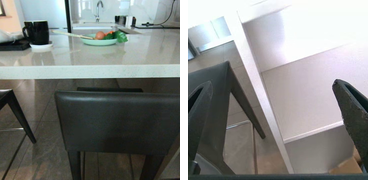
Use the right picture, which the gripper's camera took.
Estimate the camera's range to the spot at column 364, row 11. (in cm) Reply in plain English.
The estimated depth of the spot at column 364, row 11 from the camera is 59.7 centimeters.
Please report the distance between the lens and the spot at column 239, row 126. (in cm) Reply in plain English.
From the viewpoint of this photo, the spot at column 239, row 126 is 102.9 centimeters away.
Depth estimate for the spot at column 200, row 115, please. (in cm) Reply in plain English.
Along the camera's viewing axis, the spot at column 200, row 115 is 9.1 centimeters out.
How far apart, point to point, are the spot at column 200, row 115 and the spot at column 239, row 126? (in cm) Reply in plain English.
Between the spot at column 200, row 115 and the spot at column 239, row 126, the distance is 98.6 centimeters.
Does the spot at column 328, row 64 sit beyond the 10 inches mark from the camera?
Yes.
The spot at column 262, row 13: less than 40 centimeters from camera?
Yes.
